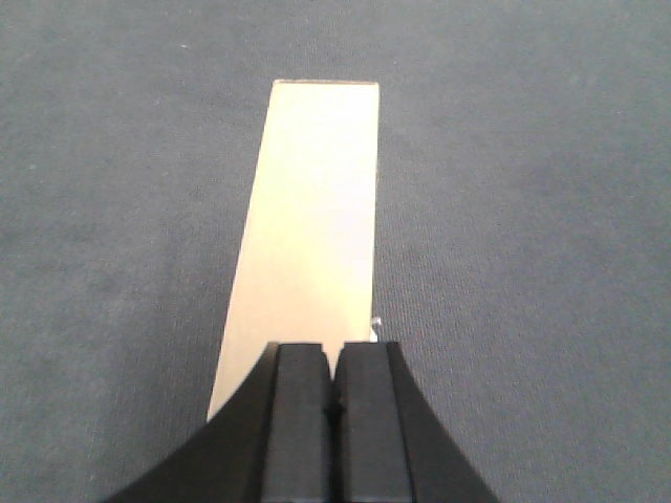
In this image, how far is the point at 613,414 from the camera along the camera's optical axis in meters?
0.331

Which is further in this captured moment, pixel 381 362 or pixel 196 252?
pixel 196 252

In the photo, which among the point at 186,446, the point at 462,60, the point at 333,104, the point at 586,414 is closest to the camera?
the point at 186,446

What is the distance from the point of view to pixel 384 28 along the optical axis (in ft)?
1.729

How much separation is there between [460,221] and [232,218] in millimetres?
178

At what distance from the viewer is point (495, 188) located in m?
0.423

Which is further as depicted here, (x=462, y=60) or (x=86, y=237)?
(x=462, y=60)

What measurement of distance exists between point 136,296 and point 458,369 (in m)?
0.227

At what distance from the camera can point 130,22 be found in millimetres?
528

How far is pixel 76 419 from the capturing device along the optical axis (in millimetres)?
322

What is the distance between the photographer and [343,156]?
0.772ft

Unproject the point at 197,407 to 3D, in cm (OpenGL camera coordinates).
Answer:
(-8.3, -11.1, -32.7)

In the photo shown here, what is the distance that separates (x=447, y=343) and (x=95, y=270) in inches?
10.05

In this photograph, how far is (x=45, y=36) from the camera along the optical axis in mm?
515

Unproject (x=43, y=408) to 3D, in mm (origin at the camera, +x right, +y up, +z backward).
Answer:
(-179, -111, -326)

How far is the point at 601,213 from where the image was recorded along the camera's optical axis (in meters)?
0.412

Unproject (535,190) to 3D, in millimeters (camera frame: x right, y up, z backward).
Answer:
(167, 34, -423)

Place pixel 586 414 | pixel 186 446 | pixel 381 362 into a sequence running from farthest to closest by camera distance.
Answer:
pixel 586 414
pixel 381 362
pixel 186 446

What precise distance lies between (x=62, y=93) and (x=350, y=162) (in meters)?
0.362

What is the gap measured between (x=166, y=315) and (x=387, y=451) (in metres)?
0.307

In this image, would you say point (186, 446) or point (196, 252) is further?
point (196, 252)

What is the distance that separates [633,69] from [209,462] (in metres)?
0.558

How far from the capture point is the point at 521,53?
51.0cm
